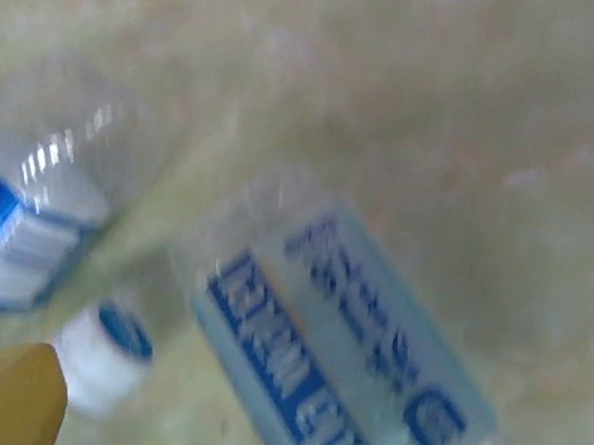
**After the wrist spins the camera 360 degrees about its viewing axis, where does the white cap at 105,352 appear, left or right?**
left

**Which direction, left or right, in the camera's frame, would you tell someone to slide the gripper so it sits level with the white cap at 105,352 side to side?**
left

